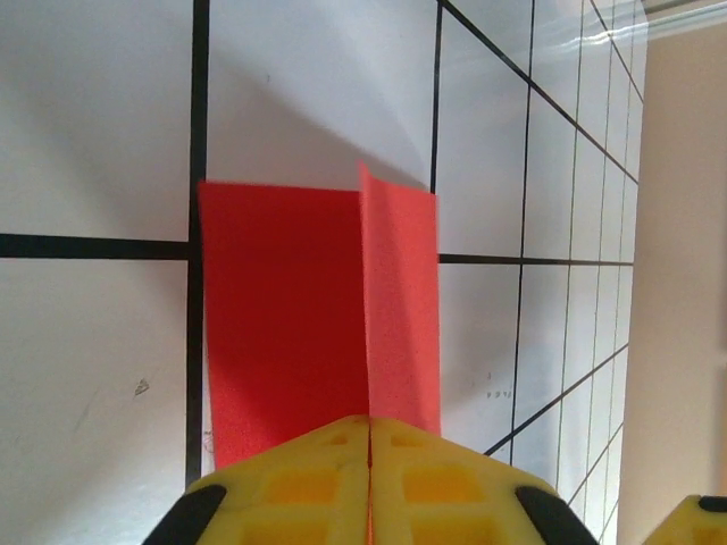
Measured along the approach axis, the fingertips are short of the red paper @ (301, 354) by 30 millimetres.
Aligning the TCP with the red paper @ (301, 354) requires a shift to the left.
